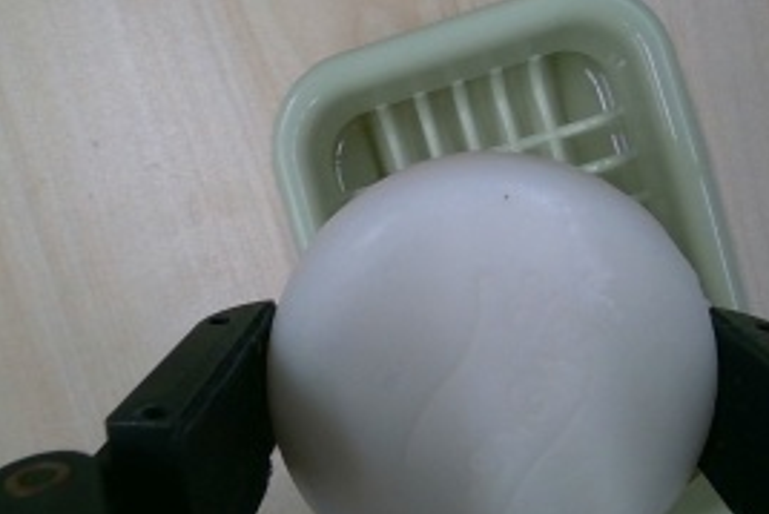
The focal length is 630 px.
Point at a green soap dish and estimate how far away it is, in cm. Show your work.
Position in the image: (540, 76)
Edges: (292, 94), (704, 150)
Size in pixels = sqrt((704 - 292)^2 + (150 - 94)^2) = 416 px
Physical size: about 8.4 cm
Distance from the camera = focal length * physical size / size in pixels = 630 * 8.4 / 416 = 12.7 cm
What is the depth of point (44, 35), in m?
0.161
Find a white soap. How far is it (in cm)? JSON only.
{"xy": [494, 360], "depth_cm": 7.7}
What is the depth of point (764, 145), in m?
0.156
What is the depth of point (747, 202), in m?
0.157
